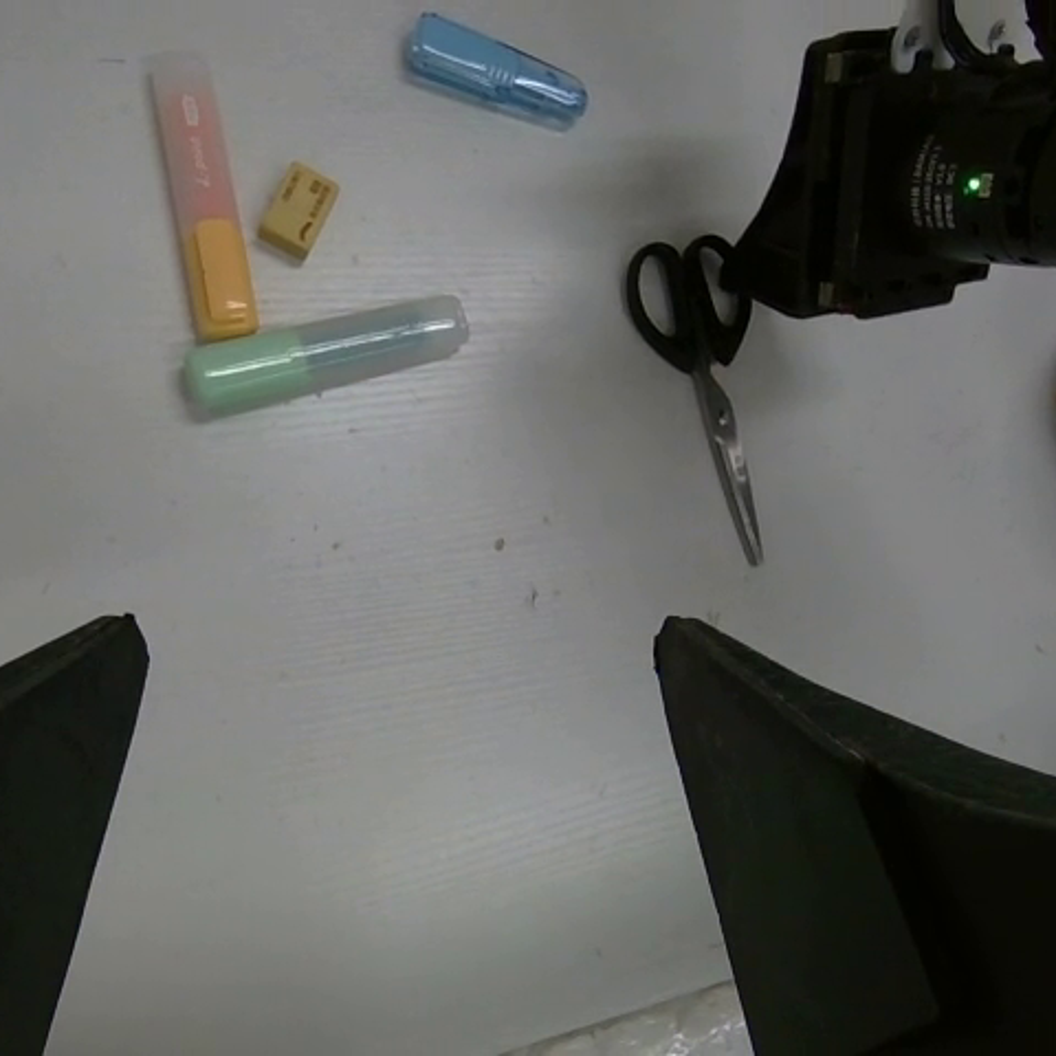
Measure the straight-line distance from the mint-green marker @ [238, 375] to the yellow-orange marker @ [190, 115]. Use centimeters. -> 10.8 cm
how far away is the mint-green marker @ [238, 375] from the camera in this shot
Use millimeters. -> 327 mm
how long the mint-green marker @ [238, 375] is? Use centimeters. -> 11.7 cm
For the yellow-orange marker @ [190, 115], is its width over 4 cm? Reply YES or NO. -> NO
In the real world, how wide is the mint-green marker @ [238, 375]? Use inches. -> 1.0 in
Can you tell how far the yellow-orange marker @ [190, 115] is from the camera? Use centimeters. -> 33.7 cm
